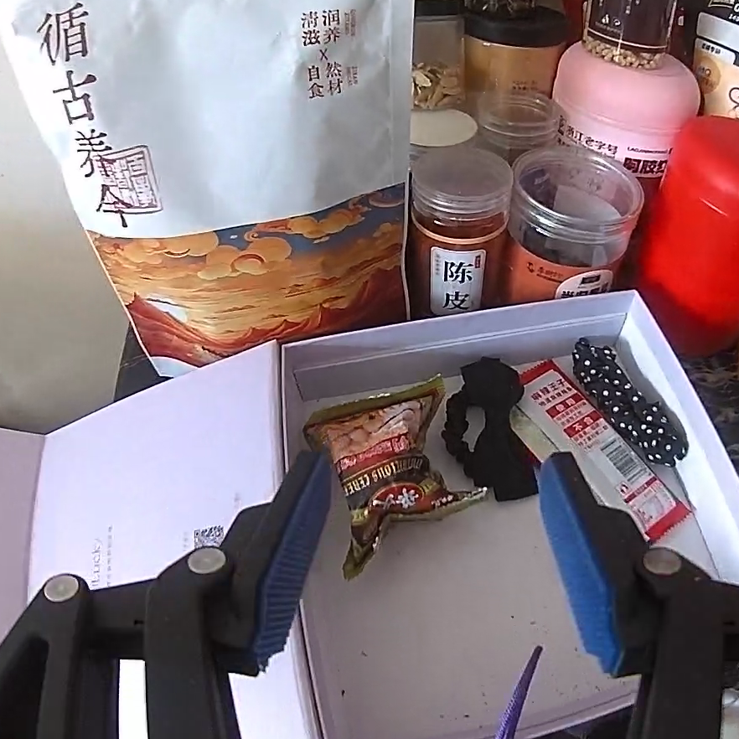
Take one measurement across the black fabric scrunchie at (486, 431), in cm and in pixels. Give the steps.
Actual size ~ 8.4 cm
Edge pixels: (474, 361), (495, 499)
Apparent size = sqrt((495 - 474)**2 + (499 - 361)**2) = 140 px
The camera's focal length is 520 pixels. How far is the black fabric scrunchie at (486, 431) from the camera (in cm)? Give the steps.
Depth = focal length * actual size / apparent size = 520 * 8.4 / 140 = 31.2 cm
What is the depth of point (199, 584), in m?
0.068
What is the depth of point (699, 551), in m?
0.250
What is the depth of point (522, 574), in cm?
25.0
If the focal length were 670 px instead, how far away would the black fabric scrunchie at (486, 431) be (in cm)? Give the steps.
Depth = focal length * actual size / apparent size = 670 * 8.4 / 140 = 40.2 cm
